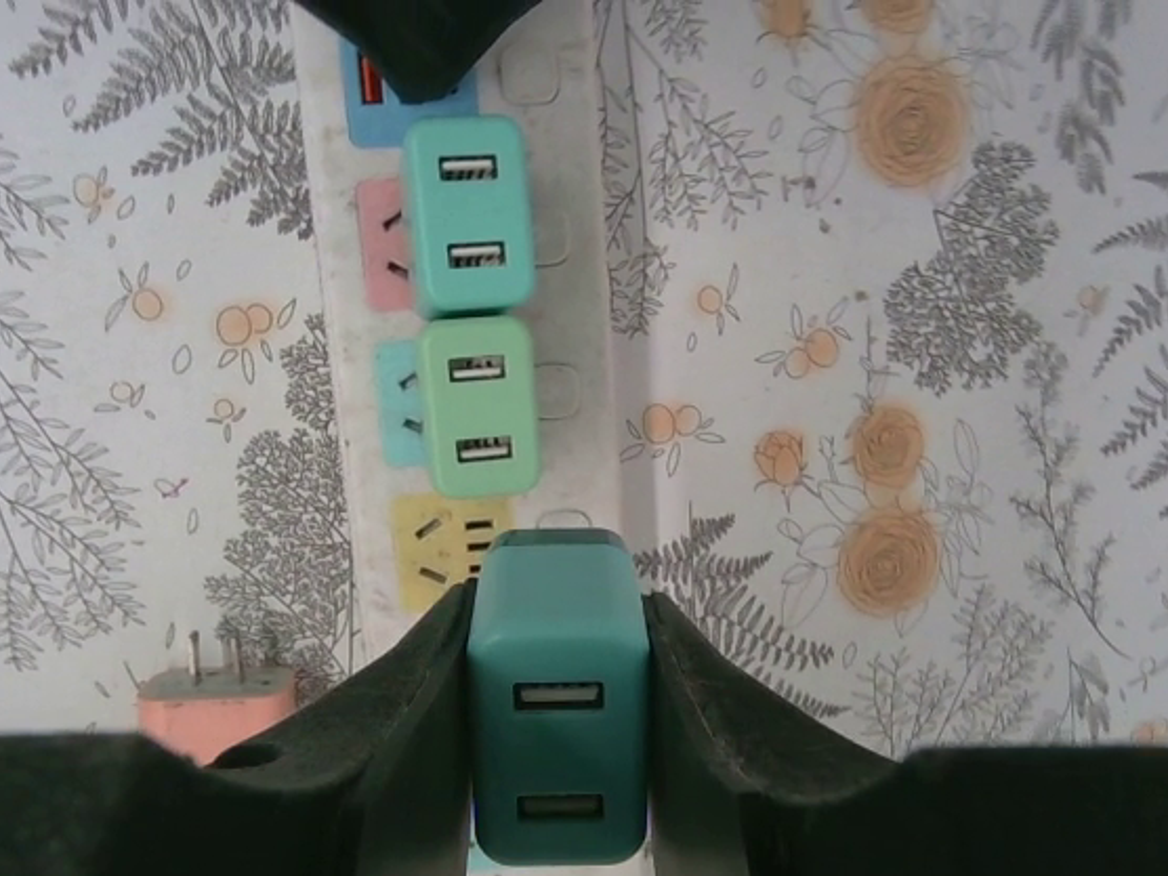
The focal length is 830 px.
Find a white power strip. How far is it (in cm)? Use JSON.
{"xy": [536, 78], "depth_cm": 21.7}
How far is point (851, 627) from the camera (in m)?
0.295
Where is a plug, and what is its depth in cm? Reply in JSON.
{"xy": [475, 362], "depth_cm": 18.6}
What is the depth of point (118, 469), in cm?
24.4
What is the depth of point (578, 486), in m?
0.238
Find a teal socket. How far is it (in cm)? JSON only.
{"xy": [559, 650], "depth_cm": 11.4}
